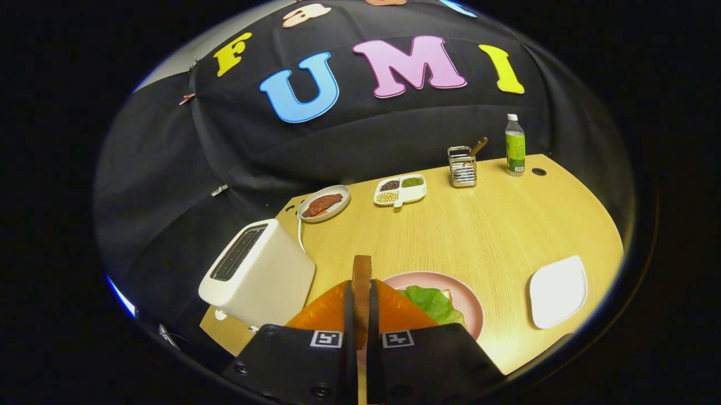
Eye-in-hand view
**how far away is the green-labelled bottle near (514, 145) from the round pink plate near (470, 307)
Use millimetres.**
Approximately 483 millimetres.

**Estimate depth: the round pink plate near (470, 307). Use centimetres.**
About 17.9 centimetres from the camera.

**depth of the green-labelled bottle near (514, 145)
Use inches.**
14.1 inches from the camera.

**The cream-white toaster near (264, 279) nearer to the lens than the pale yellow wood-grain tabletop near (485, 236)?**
Yep.

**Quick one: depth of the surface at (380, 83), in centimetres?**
Approximately 50.9 centimetres.

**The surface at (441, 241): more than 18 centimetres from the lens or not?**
Yep.

